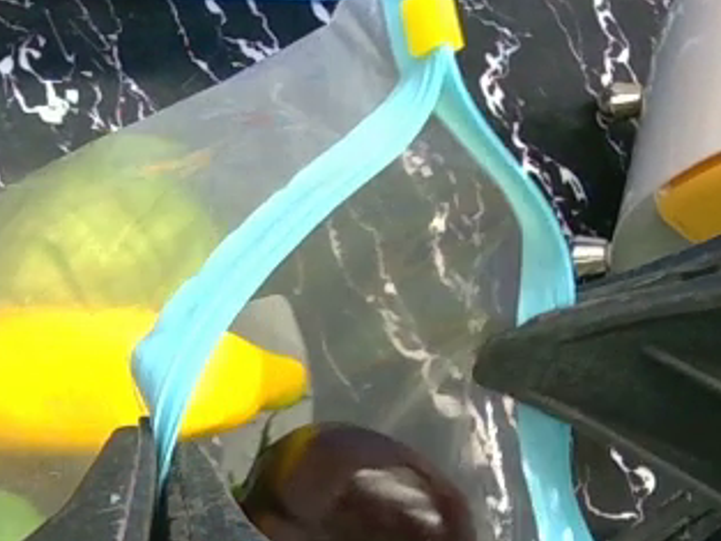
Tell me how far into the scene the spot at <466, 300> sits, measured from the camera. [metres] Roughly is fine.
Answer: 0.24
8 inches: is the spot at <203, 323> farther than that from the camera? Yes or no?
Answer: no
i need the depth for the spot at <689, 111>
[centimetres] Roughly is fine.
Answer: 54
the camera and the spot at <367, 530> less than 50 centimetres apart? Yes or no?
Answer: yes
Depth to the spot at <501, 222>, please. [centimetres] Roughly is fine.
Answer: 24
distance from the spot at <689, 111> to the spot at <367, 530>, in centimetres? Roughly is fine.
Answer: 39
